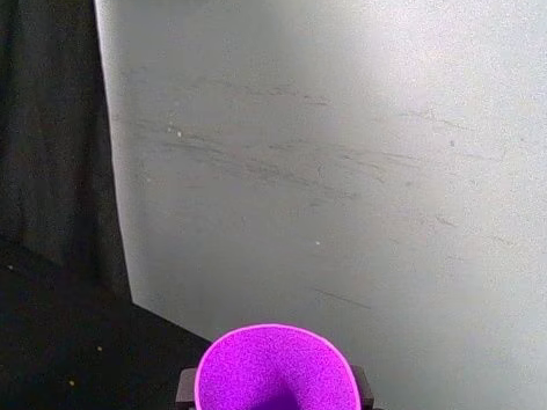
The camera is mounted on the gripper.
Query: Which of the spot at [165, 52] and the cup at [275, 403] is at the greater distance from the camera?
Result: My answer is the spot at [165, 52].
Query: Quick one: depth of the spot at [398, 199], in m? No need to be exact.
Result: It's about 0.71 meters away.
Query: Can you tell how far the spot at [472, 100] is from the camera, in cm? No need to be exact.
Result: Its depth is about 63 centimeters.
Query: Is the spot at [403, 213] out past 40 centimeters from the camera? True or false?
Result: True.
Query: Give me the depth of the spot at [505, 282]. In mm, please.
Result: About 663 millimeters.
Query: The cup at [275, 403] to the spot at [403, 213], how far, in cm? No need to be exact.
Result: 59 centimeters
